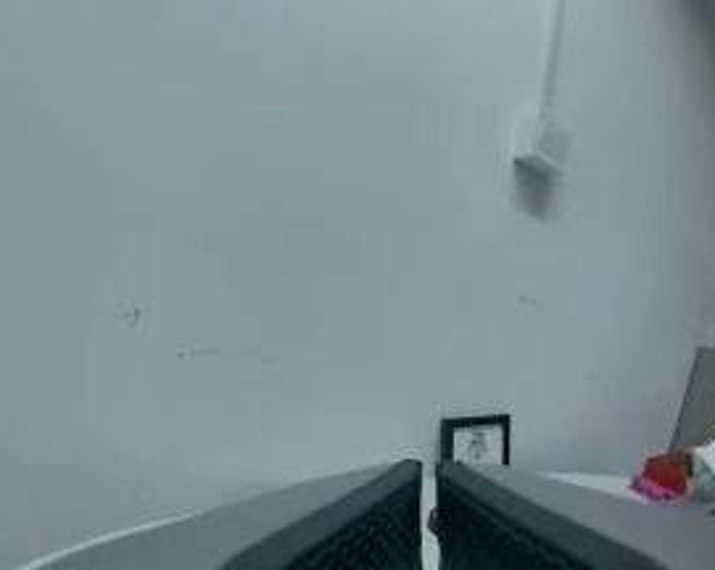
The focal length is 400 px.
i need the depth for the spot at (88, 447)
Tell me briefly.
The depth is 0.409 metres.
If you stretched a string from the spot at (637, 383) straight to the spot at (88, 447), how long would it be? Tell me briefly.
Straight line: 1.147 metres.
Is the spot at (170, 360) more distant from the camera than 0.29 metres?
Yes
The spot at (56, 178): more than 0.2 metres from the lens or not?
Yes
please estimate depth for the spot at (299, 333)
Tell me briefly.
Approximately 0.501 metres.
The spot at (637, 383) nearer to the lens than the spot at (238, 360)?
No
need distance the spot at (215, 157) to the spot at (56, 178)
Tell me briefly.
Best guess: 0.170 metres.
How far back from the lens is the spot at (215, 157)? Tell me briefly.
Approximately 0.430 metres.
